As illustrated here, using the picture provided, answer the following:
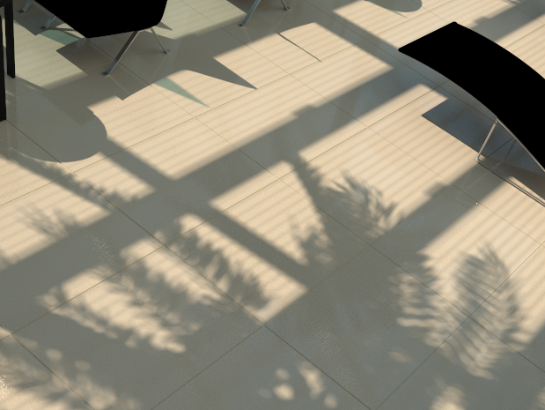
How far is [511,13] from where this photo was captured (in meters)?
8.65

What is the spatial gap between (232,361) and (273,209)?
139cm

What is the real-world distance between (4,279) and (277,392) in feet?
5.36

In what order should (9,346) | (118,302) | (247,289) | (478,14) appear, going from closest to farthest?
(9,346) → (118,302) → (247,289) → (478,14)

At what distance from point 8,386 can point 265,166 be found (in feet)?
8.34

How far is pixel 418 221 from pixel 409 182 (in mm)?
435

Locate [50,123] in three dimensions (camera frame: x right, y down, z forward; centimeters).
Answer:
(-149, -52, 542)

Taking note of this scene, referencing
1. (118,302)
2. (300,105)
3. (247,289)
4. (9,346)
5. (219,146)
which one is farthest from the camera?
(300,105)

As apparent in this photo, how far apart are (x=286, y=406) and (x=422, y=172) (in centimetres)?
262

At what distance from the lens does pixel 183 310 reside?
173 inches

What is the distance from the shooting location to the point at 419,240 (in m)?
5.39

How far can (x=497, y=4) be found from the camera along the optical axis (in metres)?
8.73

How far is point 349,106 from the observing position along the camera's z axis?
21.3 feet

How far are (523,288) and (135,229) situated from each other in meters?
2.64

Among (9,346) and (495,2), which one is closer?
(9,346)

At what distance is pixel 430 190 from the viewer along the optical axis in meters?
5.87

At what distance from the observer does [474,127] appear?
6.72m

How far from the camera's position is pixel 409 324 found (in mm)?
4730

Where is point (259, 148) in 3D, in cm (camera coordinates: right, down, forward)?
(-9, -39, 577)

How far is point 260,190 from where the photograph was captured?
540 centimetres

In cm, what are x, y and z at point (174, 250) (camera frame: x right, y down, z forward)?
(-60, 28, 476)

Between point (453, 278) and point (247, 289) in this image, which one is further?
point (453, 278)

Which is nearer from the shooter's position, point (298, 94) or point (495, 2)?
point (298, 94)
